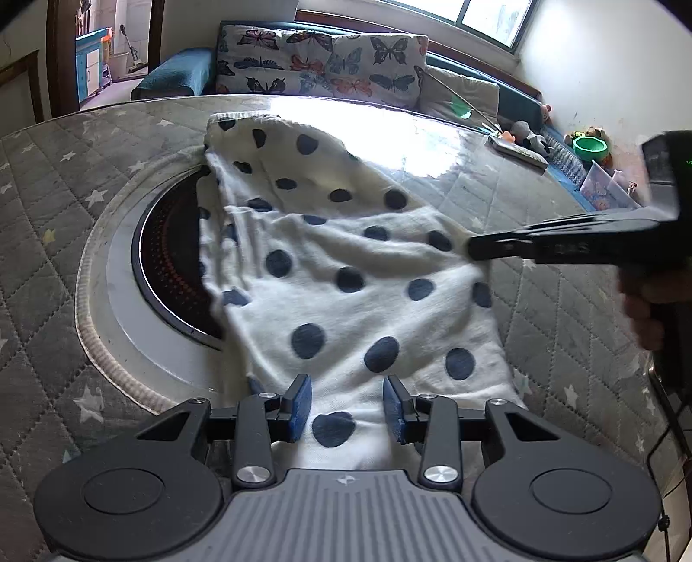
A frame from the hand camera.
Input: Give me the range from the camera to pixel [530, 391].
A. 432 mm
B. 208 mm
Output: B
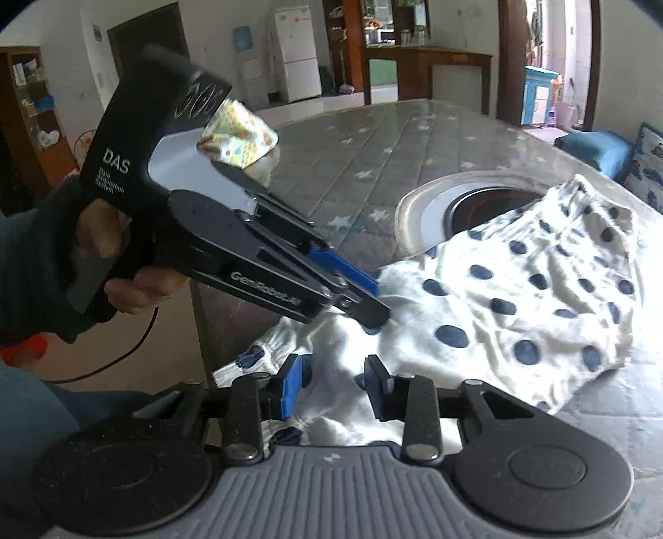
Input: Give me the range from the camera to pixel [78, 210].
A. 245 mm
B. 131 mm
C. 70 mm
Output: B
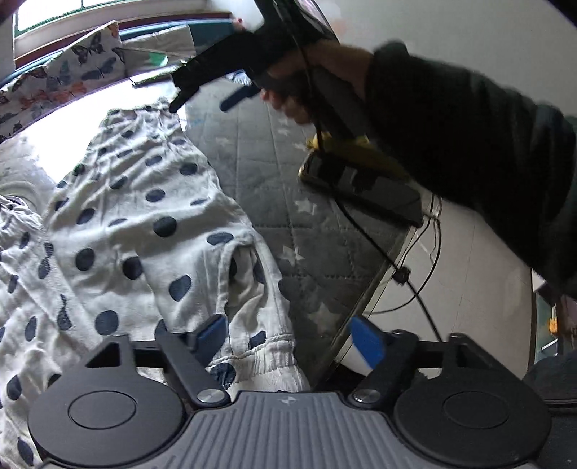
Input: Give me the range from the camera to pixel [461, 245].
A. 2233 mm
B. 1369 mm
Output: B
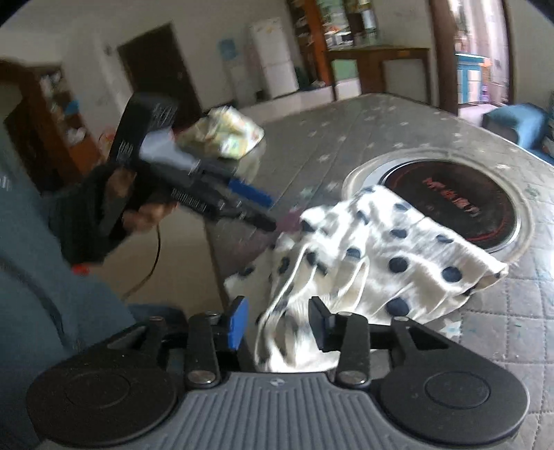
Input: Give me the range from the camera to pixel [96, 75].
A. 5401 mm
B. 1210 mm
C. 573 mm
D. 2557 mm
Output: D
